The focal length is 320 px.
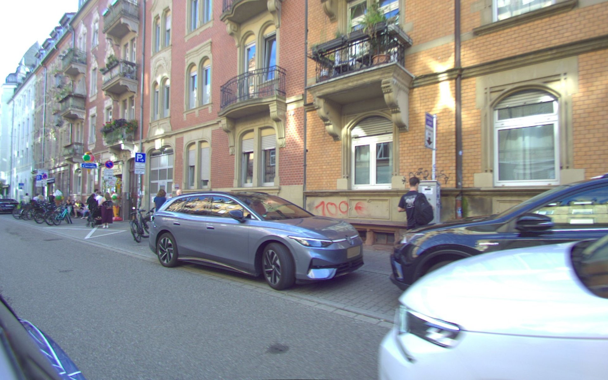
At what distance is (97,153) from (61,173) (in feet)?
28.2

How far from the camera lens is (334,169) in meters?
9.08

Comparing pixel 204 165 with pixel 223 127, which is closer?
pixel 223 127

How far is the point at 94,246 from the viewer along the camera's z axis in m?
9.64

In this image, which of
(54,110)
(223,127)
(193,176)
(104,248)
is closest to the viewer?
(104,248)

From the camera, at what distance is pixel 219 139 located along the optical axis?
12759 millimetres

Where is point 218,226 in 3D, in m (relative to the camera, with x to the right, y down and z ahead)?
(-1.43, 0.64, 5.58)

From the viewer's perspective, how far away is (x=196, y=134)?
14.1m

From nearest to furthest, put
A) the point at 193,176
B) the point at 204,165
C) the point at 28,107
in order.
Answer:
the point at 204,165
the point at 193,176
the point at 28,107

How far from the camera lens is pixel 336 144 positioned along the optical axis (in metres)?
9.08

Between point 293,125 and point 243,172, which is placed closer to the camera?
point 293,125

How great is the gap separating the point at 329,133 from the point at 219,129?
5.70m

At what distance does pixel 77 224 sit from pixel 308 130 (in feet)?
52.2

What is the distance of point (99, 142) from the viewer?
878 inches

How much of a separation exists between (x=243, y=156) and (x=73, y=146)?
19.5 metres

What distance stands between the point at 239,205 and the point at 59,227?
51.7 ft

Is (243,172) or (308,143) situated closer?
(308,143)

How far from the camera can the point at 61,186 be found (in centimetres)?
2784

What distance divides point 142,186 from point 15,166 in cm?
4071

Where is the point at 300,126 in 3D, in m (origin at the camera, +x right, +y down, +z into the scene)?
(0.03, -1.91, 9.98)

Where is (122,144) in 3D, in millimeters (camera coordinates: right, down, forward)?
(-10083, -2463, 17964)

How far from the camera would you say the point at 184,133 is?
1471 cm

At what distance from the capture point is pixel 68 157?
24972mm
